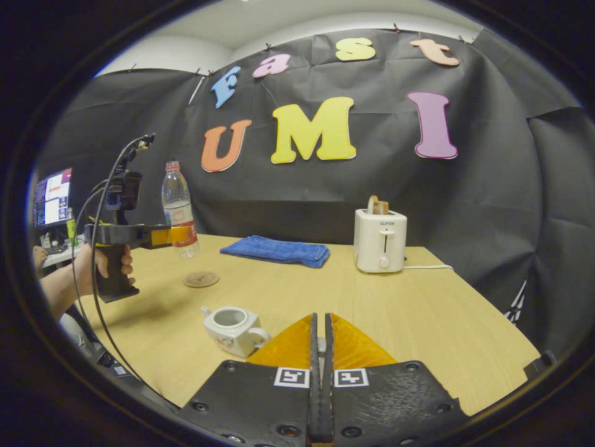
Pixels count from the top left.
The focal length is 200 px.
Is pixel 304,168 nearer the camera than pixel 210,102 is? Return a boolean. true
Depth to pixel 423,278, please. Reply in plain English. I'd say 39.6 centimetres.
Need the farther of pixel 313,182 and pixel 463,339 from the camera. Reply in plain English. I'd go with pixel 313,182.
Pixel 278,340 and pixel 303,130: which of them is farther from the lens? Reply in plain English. The more distant is pixel 303,130.
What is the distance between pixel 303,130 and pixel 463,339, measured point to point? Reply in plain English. About 86.5 centimetres apart.
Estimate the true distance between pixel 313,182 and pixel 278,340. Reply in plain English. Close to 67.7 centimetres.
